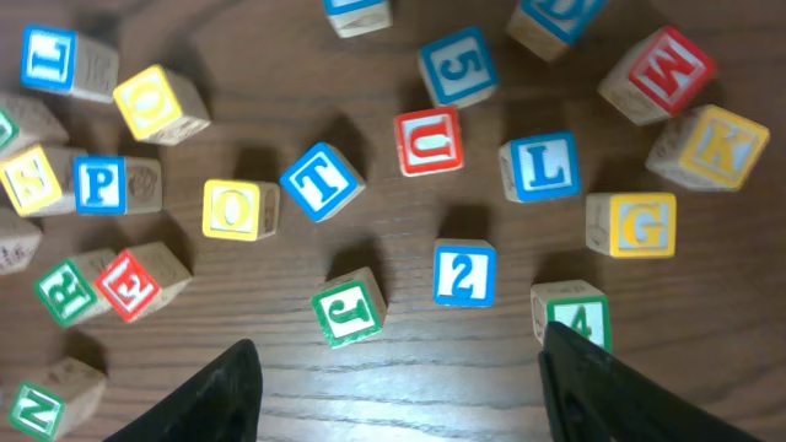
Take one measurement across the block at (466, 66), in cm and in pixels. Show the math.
Physical size ≈ 3.3 cm
Edges: (425, 83), (490, 58)
Apparent size = sqrt((490 - 425)^2 + (83 - 58)^2) = 70 px
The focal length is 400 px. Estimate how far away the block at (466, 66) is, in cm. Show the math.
Depth = focal length * physical size / apparent size = 400 * 3.3 / 70 = 18.9 cm
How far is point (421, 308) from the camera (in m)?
0.233
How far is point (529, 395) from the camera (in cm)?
23.2
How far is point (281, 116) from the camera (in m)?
0.231
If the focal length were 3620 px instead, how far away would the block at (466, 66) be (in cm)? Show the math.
Depth = focal length * physical size / apparent size = 3620 * 3.3 / 70 = 170.7 cm
